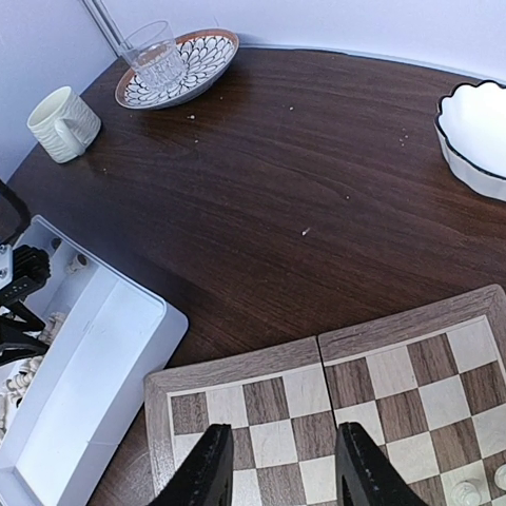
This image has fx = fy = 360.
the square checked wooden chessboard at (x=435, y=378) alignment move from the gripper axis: right 4.0 inches / down 3.0 inches
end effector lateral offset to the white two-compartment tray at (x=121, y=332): left 5.9 inches
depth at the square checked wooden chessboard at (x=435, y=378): 8.3 inches
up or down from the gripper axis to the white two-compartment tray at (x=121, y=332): down
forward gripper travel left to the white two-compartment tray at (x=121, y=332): 7.5 inches
